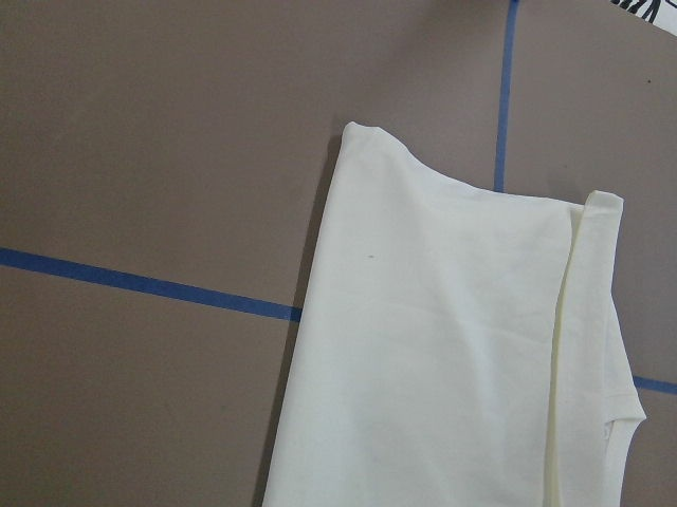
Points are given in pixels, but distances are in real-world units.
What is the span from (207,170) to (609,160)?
1.273ft

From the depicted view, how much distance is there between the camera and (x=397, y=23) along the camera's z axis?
421 millimetres

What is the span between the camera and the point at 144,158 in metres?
0.324

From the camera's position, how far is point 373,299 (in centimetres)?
36.3

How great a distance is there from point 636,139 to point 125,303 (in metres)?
0.504

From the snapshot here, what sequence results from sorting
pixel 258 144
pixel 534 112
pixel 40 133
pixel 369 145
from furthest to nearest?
pixel 534 112 > pixel 369 145 > pixel 258 144 > pixel 40 133

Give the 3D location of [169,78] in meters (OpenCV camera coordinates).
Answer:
(-0.117, -0.123, 0.341)

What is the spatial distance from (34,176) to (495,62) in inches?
15.25

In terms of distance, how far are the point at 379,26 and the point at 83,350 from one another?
0.334 meters

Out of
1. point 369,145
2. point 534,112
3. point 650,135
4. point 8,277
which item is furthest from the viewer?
point 650,135

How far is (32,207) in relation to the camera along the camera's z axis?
29.5 cm

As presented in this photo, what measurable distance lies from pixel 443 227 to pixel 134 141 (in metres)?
0.238

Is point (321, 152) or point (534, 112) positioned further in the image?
point (534, 112)

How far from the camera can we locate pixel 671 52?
1.815ft

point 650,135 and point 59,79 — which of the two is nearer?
point 59,79

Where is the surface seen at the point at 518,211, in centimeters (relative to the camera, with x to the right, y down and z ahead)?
(15.6, -3.9, 42.7)

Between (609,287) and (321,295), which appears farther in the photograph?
(609,287)

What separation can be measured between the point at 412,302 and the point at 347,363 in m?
0.071

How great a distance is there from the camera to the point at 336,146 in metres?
0.379

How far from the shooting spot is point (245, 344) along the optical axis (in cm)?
32.5

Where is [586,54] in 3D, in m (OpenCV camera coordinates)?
(0.253, -0.207, 0.501)

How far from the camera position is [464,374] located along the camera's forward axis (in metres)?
0.377

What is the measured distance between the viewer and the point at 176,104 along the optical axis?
0.339m
